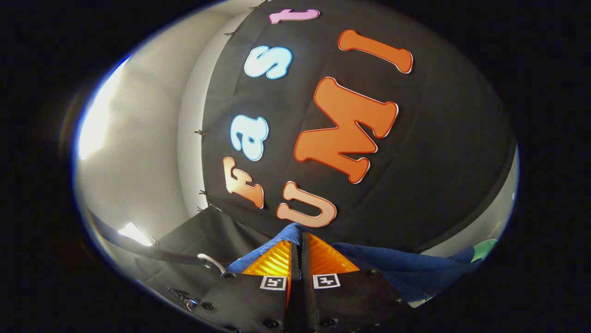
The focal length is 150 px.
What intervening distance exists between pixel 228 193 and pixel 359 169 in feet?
2.631

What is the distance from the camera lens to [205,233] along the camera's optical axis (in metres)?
0.812

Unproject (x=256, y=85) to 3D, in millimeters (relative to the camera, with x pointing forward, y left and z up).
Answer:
(534, 171, 417)

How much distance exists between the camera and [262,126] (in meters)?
0.601

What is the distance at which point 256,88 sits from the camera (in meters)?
0.542

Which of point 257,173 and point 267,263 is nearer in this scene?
point 267,263

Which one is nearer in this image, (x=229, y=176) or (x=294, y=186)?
(x=294, y=186)

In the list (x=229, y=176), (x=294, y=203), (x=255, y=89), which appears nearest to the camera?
(x=255, y=89)

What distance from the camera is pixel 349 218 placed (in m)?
0.644

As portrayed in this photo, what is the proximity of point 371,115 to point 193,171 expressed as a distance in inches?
51.86

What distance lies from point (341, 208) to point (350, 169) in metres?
0.219

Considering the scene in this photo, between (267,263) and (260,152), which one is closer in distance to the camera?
(267,263)

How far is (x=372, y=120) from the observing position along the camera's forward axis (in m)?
0.432

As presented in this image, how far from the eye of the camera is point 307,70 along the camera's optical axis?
1.436 ft

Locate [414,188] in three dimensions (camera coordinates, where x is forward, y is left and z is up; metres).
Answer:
(0.474, -0.493, -0.084)

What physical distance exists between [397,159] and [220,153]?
2.880 ft

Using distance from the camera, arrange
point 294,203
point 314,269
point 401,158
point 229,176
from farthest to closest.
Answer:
point 229,176
point 294,203
point 401,158
point 314,269

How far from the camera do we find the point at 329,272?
69mm

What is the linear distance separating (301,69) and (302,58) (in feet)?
0.204

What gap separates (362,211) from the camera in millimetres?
607

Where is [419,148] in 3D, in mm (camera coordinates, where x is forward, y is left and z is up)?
(409, -457, 91)

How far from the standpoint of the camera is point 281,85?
1.635ft

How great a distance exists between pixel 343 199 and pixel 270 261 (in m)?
0.557
